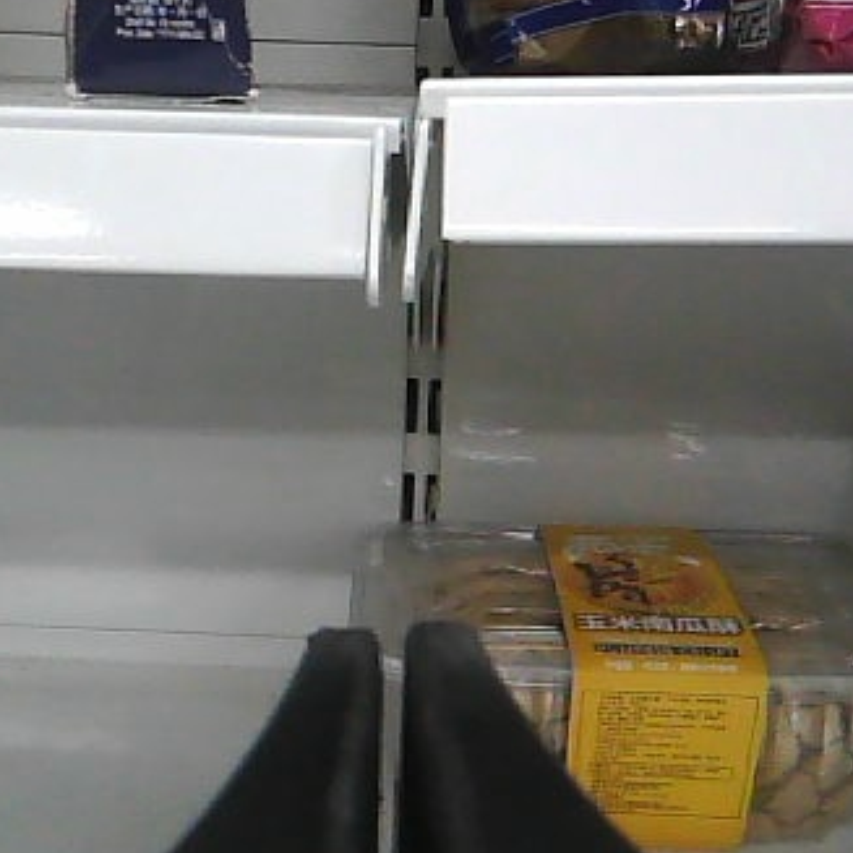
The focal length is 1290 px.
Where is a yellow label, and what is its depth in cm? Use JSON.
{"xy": [666, 656], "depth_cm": 48.5}
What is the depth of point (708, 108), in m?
0.241
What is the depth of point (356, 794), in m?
0.087
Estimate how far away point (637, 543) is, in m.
0.591
